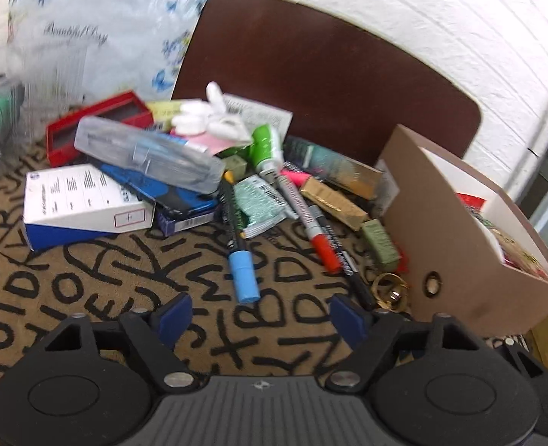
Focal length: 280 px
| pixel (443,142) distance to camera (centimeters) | 40.2 |
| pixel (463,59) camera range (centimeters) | 35.0 |
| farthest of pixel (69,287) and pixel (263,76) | pixel (263,76) |
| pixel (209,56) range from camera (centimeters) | 35.7 |
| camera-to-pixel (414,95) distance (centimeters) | 36.6 |
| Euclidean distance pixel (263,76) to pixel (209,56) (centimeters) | 8.7 |
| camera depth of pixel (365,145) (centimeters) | 42.6 |
